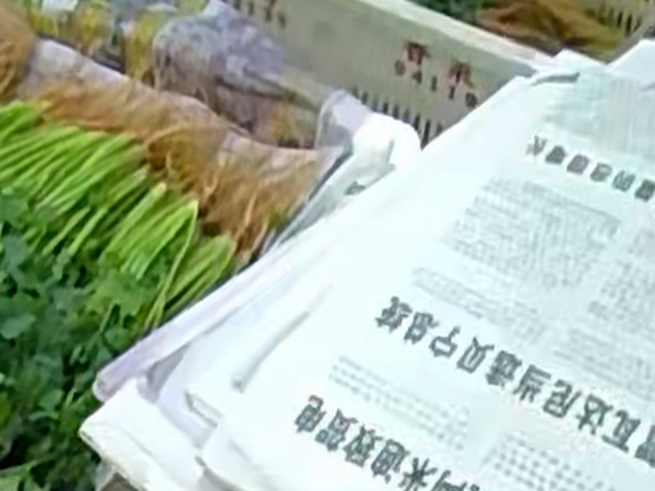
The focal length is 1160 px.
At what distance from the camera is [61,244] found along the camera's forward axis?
593mm

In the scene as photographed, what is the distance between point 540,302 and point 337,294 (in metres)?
0.07

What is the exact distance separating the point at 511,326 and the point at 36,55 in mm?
484

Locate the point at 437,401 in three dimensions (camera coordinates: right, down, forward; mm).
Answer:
(36, 52, 396)

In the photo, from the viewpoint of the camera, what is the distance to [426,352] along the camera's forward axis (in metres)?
0.41

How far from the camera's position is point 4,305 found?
1.744 ft

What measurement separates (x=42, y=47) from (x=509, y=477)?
20.89 inches

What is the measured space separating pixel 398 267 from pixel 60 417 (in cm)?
18.4

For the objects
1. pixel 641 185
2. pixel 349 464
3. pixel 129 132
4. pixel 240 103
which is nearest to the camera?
pixel 349 464

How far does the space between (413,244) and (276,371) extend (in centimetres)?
7.9

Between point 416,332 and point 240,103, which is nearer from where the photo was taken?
point 416,332

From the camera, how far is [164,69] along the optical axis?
0.76 m

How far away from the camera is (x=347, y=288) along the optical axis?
426mm

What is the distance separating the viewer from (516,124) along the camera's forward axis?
501 mm

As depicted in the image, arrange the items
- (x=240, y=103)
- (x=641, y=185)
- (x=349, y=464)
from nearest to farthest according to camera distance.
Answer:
(x=349, y=464) → (x=641, y=185) → (x=240, y=103)

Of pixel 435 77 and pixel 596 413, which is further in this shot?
pixel 435 77

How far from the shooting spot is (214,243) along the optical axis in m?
0.66

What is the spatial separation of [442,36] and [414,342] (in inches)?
21.12

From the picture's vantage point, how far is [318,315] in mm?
415

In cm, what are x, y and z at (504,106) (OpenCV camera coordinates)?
(7.6, -6.0, 52.0)

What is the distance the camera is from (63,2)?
0.79m

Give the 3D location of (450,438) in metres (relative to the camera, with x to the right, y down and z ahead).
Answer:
(0.039, 0.063, 0.387)

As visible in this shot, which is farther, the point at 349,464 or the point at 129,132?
the point at 129,132
